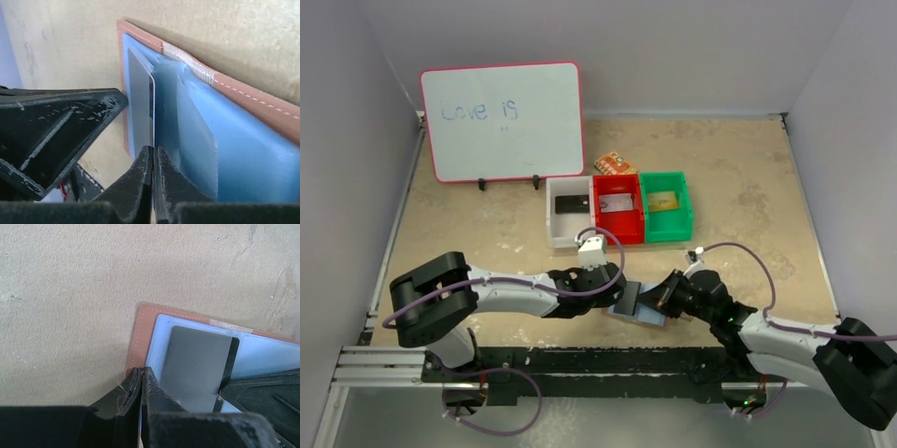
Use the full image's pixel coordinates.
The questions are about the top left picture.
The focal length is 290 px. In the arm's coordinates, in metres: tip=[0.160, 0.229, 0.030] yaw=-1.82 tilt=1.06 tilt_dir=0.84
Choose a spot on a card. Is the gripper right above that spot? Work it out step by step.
Card: at (141, 103)
Spot straight below the gripper: (190, 138)
Error right in the picture ≈ -0.027 m
Error up in the picture ≈ 0.014 m
Picture right, in the arm's axes = (cos(yaw), sin(yaw)) = (cos(-1.82), sin(-1.82)) = (-0.247, -0.969)
Picture up, in the arm's axes = (-sin(yaw), cos(yaw)) = (0.969, -0.247)
Move = error right × picture right + error up × picture up = -0.027 × (-0.247, -0.969) + 0.014 × (0.969, -0.247) = (0.020, 0.023) m
New position = tip + move = (0.160, 0.229) + (0.020, 0.023) = (0.180, 0.252) m
Length of the move = √(0.020² + 0.023²) = 0.030 m
Lined up (within 0.02 m)? 0.030 ≥ 0.02, so no
